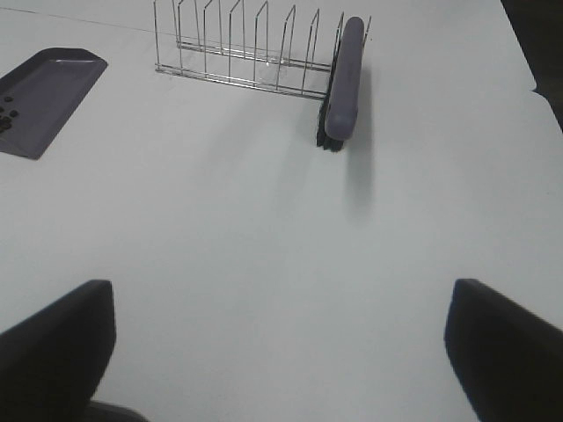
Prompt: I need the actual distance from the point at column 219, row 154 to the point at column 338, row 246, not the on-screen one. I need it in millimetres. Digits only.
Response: 195

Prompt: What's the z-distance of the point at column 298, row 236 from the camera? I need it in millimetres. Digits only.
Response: 462

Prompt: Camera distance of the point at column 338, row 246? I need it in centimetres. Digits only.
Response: 45.6

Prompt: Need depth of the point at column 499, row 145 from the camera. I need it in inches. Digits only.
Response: 23.8

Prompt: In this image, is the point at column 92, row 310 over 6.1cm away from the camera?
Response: yes

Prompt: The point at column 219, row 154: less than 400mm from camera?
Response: no

